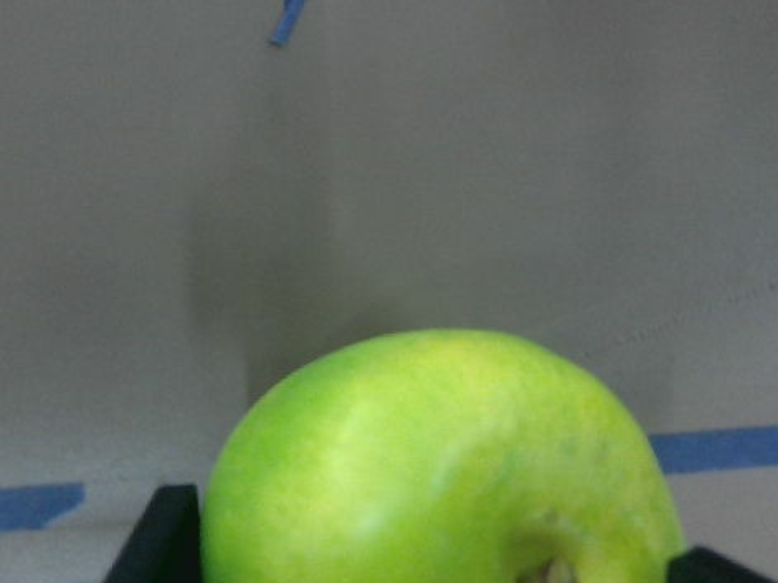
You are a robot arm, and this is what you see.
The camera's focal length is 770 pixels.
Q: What is the current distance between the fingertips and the apple located at (436,484)?
A: 3.9 centimetres.
